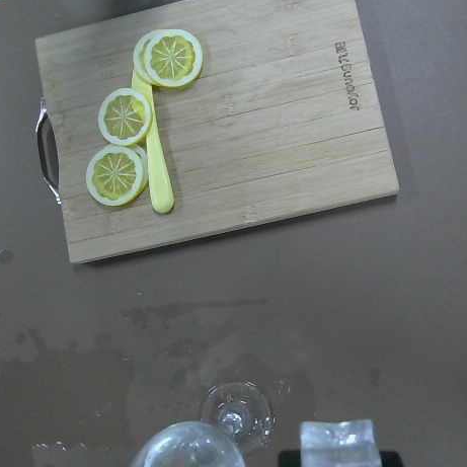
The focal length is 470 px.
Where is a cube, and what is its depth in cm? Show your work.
Position in the image: (336, 438)
Opposite edges: (300, 443), (377, 443)
Size in pixels = 377 - 300 = 77 px
Actual size ~ 2.3 cm
Distance = focal length * actual size / size in pixels = 470 * 2.3 / 77 = 14.0 cm
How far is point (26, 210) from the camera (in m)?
0.489
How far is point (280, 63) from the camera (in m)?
0.459
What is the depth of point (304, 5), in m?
0.462
